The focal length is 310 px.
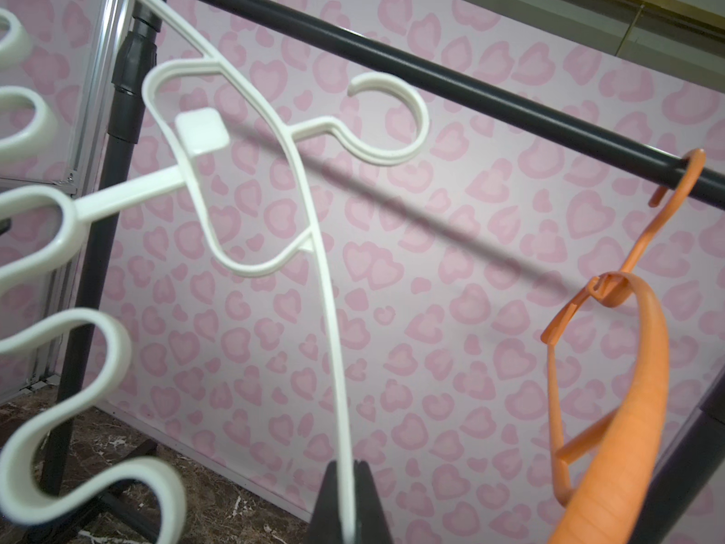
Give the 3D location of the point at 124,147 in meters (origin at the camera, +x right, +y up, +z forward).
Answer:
(-0.243, 0.118, 0.299)

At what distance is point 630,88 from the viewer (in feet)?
1.683

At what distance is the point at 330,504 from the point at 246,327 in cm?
59.9

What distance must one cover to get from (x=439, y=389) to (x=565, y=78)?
0.540 m

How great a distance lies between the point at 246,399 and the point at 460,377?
0.439 m

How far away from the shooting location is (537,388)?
58.2 centimetres

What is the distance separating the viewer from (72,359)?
336mm

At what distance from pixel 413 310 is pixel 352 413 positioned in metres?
0.233

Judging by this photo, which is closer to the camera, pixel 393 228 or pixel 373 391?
pixel 393 228

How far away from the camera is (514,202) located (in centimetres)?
55.2

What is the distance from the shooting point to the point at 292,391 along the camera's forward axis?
0.626 meters

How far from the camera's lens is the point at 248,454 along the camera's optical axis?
65.1 centimetres

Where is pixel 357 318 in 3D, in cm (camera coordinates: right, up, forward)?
(-1.0, -8.4, 60.0)

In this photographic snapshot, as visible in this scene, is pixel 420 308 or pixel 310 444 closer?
pixel 420 308

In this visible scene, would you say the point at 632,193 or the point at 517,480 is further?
the point at 517,480

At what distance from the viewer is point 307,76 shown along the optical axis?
0.552m

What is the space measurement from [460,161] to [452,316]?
26.0cm

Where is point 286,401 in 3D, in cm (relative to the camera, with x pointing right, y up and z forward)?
(-15.9, -25.1, 63.0)

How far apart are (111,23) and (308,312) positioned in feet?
1.984

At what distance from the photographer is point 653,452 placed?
0.265 ft

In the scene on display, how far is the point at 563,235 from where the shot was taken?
0.549 metres
